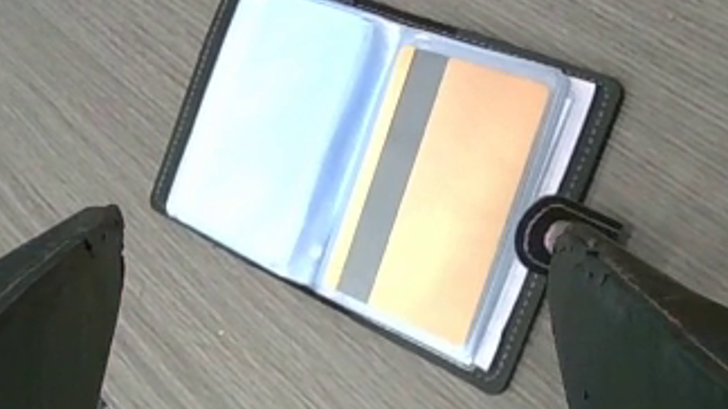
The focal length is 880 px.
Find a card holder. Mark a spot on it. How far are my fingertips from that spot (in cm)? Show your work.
Where the fingertips would meet: pixel (330, 236), depth: about 14.9 cm
Card holder: pixel (367, 147), depth: about 29.8 cm
Ahead = object depth - fingertip depth = 29.8 - 14.9 = 14.9 cm
Right of the fingertips: about 1.0 cm
Down from the fingertips: about -1.2 cm
Distance = sqrt(ahead^2 + right^2 + down^2) = sqrt(14.9^2 + 1.0^2 + (-1.2)^2) = 15.0 cm
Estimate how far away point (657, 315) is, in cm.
9.9
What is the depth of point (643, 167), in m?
0.26
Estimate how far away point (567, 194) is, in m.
0.27
